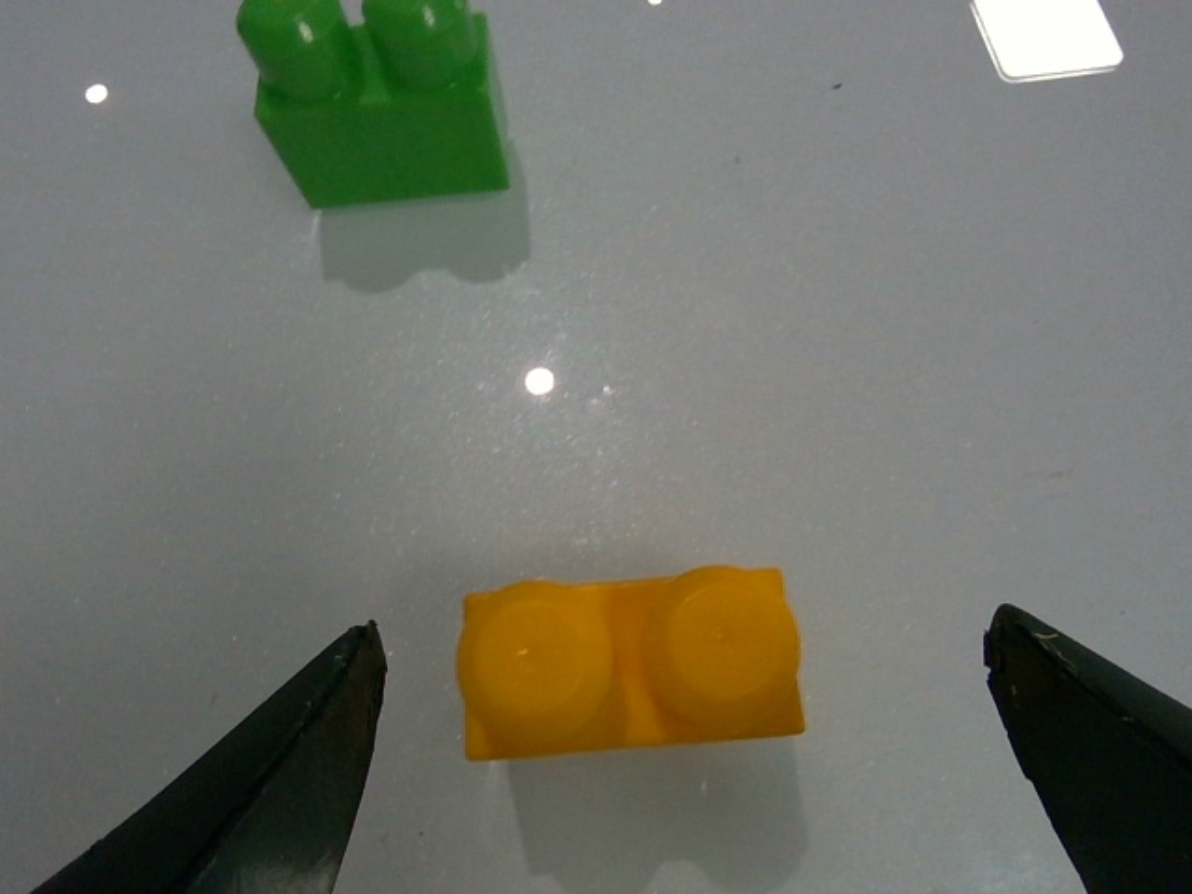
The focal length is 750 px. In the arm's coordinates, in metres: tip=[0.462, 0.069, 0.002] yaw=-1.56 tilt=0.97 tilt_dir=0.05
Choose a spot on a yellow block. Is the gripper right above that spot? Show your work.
Yellow block: pixel (634, 663)
Going straight down, the gripper lands at: (650, 659)
Offset right in the picture ≈ -0.003 m
Offset up in the picture ≈ 0.000 m
Picture right, in the arm's axes = (cos(yaw), sin(yaw)) = (cos(-1.56), sin(-1.56)) = (0.011, -1.000)
Picture up, in the arm's axes = (-sin(yaw), cos(yaw)) = (1.000, 0.011)
Move = offset right · picture right + offset up · picture up = -0.003 · (0.011, -1.000) + 0.000 · (1.000, 0.011) = (0.000, 0.003) m
Target = tip + move = (0.462, 0.069) + (0.000, 0.003) = (0.462, 0.072) m
Length of the move = √(0.000² + 0.003²) = 0.003 m
Lined up (within 0.02 m)? 0.003 < 0.02, so yes
